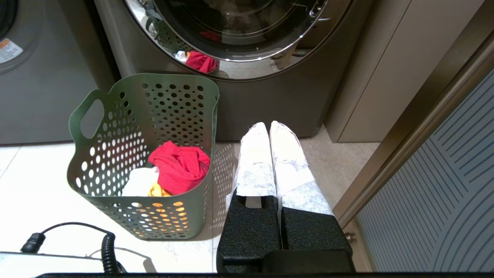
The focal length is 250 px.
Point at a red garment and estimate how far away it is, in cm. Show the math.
Location: (199, 62)
Edges: (189, 57), (215, 68)
Span in the image = sqrt((215 - 189)^2 + (68 - 57)^2) = 28 px
Actual span ≈ 7.4 cm
Depth = focal length * actual span / span in the image = 250 * 7.4 / 28 = 66.1 cm
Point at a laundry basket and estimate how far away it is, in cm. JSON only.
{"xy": [160, 106], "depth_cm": 76.2}
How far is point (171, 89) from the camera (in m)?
0.720
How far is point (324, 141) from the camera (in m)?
0.985
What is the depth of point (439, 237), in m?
0.403
